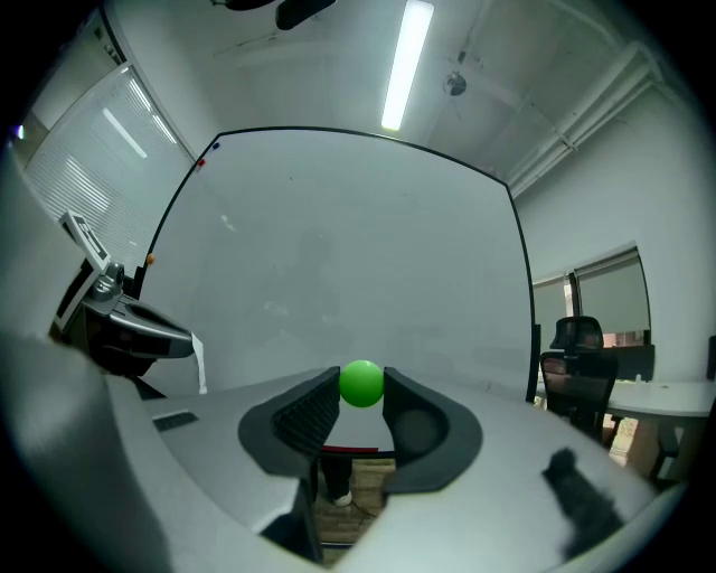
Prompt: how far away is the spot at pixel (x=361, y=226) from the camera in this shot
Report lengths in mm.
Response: The depth is 375 mm.

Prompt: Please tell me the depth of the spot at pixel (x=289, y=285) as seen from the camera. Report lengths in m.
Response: About 0.327 m.

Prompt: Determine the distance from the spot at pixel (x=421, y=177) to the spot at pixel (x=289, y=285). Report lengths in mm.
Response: 474 mm

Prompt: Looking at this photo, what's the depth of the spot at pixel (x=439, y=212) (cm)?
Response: Estimated at 41.6 cm.

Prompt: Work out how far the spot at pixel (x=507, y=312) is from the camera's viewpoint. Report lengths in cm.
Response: The depth is 37.9 cm.

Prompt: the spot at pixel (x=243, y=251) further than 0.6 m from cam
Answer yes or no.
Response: no

